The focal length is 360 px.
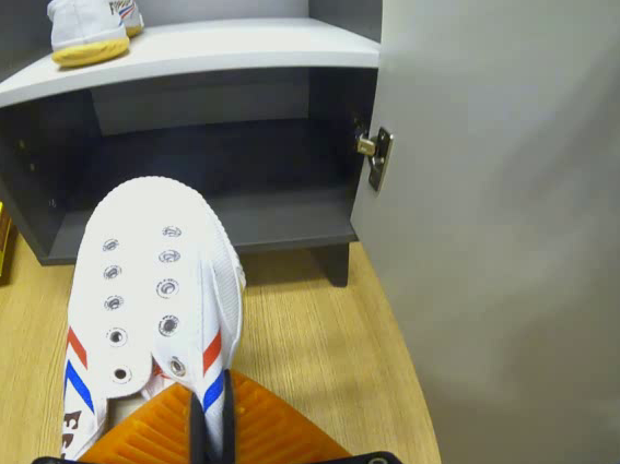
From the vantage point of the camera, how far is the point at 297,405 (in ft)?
1.107

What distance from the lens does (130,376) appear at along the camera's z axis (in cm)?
11.2

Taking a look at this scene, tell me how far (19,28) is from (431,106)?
0.382 metres

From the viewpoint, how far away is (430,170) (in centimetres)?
22.9

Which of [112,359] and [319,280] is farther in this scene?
[319,280]

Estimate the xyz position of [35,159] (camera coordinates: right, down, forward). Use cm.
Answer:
(-28.1, -9.0, 28.7)

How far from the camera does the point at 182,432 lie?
0.089m

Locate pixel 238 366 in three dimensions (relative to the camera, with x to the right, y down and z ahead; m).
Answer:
(-0.071, 0.170, 0.364)

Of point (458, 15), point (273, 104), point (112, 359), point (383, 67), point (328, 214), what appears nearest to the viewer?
point (112, 359)

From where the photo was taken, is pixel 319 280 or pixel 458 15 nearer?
pixel 458 15

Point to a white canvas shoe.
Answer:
[153, 282]

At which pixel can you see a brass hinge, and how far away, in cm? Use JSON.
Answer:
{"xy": [375, 151], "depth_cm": 29.1}

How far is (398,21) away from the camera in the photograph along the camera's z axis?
0.665ft

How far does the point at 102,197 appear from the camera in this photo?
38.0 centimetres

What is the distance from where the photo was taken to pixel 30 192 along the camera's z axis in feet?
0.907

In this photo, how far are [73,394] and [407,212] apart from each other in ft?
0.816

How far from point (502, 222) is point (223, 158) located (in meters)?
0.374

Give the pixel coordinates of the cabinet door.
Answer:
(533, 183)

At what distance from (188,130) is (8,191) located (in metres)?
0.326

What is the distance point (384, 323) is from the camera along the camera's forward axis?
431 mm
